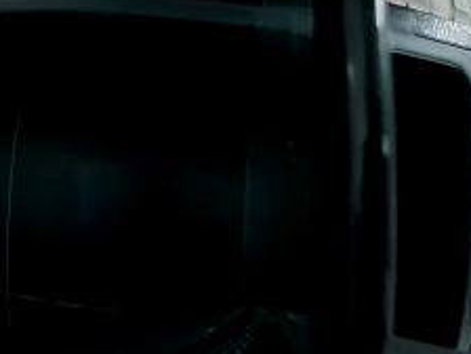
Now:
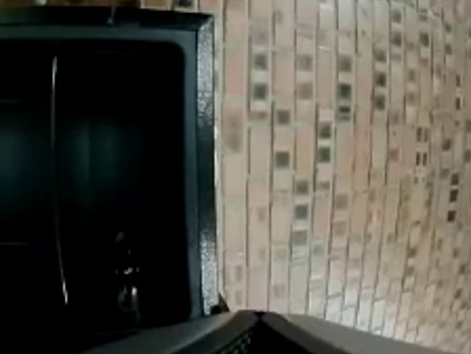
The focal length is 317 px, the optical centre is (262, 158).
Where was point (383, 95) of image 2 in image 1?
out of view
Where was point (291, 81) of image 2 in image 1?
hidden
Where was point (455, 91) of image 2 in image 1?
out of view
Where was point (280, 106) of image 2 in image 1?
hidden
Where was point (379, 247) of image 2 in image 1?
out of view
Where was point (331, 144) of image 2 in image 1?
out of view
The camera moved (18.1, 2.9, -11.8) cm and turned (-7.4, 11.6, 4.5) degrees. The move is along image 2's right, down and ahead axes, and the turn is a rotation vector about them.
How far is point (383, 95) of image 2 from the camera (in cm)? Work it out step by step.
In image 1: out of view, so can't triangulate
Depth ~ 85.8 cm
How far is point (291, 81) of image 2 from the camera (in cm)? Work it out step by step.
In image 1: hidden, so can't triangulate
Depth ~ 76.3 cm
